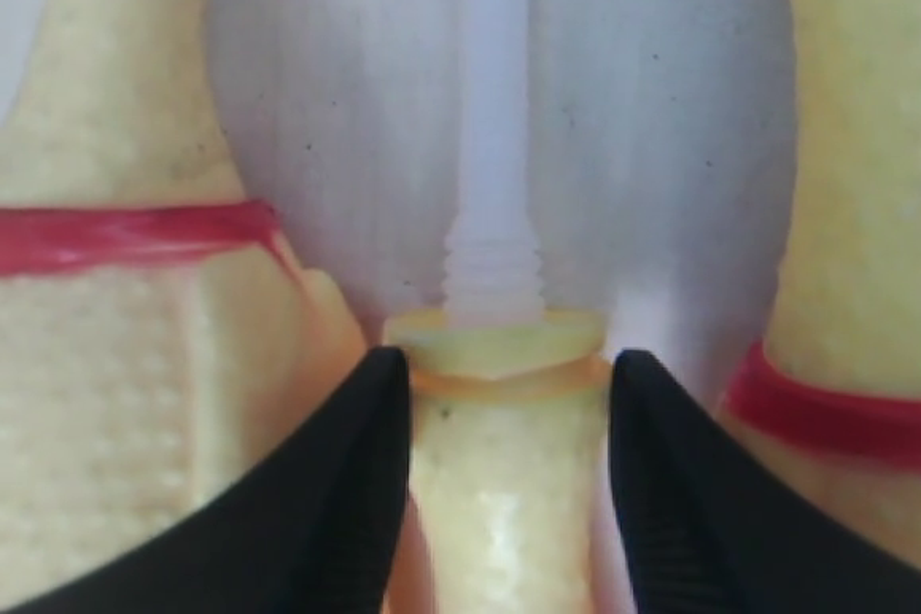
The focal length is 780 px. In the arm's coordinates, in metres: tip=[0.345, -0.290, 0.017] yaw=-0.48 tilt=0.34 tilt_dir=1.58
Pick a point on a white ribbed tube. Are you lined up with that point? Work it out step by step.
White ribbed tube: at (493, 264)
Spot straight below the gripper: (518, 405)
Gap right in the picture ≈ -0.009 m
Gap up in the picture ≈ 0.018 m
Picture right, in the arm's axes = (cos(yaw), sin(yaw)) = (cos(-0.48), sin(-0.48)) = (0.887, -0.462)
Picture up, in the arm's axes = (-sin(yaw), cos(yaw)) = (0.462, 0.887)
Move = gap right · picture right + gap up · picture up = -0.009 · (0.887, -0.462) + 0.018 · (0.462, 0.887) = (0.000, 0.020) m
Goal = tip + move = (0.345, -0.290) + (0.000, 0.020) = (0.345, -0.270) m
Length of the move = √(0.000² + 0.020²) = 0.02000 m
Lined up (within 0.02 m)? 0.02000 ≥ 0.02, so no
